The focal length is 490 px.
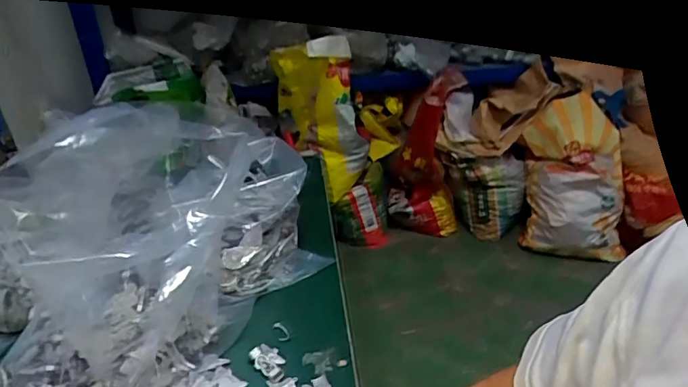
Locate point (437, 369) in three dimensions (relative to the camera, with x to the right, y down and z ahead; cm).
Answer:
(26.1, 49.0, 137.2)

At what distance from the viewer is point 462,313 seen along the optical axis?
1.535 metres

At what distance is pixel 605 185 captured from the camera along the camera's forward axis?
167.3cm

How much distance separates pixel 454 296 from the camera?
1.609 meters

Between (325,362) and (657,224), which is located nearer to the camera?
(325,362)

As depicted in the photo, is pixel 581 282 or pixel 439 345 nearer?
pixel 439 345

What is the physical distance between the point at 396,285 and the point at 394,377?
36.4 cm

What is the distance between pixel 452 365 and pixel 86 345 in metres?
1.103

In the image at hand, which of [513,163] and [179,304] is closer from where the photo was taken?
[179,304]

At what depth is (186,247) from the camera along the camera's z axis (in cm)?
48.5

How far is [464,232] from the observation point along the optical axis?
6.267 ft

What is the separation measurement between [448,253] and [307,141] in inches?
25.95

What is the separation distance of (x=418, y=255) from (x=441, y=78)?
63.2cm

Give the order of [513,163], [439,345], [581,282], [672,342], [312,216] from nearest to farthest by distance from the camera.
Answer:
[672,342] → [312,216] → [439,345] → [581,282] → [513,163]

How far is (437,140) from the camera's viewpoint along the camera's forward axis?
174.8cm

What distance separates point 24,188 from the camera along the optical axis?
0.575m

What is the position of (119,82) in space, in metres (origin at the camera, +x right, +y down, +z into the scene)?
(-0.776, -0.385, 1.707)

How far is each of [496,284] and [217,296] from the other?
1.269 meters

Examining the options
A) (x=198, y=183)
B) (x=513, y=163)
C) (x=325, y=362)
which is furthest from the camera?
(x=513, y=163)

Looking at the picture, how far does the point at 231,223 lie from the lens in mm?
590

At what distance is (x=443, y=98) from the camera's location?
1.650 m

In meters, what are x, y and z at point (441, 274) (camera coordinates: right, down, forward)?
(0.337, 0.279, 1.701)

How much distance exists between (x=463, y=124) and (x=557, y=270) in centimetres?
61.8
